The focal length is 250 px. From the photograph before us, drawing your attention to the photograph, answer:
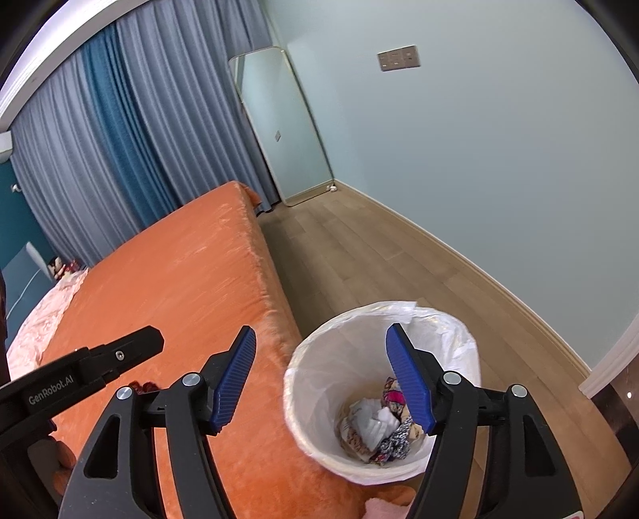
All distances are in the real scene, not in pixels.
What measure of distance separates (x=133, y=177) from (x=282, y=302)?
1.88 m

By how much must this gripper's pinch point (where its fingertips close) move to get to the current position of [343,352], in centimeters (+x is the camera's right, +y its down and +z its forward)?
(3.6, 10.2, 26.5)

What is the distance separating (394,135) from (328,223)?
30.55 inches

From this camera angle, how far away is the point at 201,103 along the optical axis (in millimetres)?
1439

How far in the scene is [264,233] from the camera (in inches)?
72.11

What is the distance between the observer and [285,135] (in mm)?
1859

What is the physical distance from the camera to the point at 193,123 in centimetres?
151.1

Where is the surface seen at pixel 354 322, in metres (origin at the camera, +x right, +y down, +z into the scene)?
(0.052, 0.083, 0.372)

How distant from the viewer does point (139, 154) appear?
1405 millimetres

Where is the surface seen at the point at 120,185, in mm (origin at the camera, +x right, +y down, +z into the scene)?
(-1661, -695, 1471)

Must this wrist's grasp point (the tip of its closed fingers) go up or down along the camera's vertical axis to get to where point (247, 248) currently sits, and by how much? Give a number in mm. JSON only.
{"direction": "up", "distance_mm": 96}

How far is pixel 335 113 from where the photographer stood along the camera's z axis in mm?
1457

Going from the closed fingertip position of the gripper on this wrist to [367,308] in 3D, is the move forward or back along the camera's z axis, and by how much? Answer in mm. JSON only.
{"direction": "forward", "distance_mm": 243}

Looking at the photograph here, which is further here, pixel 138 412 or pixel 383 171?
pixel 383 171

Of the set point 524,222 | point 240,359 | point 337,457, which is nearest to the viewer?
point 240,359

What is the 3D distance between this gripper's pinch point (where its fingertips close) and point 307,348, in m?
0.23

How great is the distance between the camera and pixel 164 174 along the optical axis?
163.0 cm

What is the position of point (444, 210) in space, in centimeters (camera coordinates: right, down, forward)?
(55.4, -25.8, 99.1)

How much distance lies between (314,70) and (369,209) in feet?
3.63

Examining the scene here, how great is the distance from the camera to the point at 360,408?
1.316 feet

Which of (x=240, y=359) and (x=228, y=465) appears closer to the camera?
(x=240, y=359)

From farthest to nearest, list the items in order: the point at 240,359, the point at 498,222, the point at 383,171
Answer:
the point at 383,171 → the point at 498,222 → the point at 240,359

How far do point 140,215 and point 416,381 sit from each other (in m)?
2.28

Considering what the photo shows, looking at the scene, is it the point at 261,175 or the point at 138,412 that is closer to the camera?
the point at 138,412

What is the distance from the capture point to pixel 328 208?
1861mm

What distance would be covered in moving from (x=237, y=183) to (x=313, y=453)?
1.51 meters

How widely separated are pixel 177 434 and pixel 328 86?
1.78m
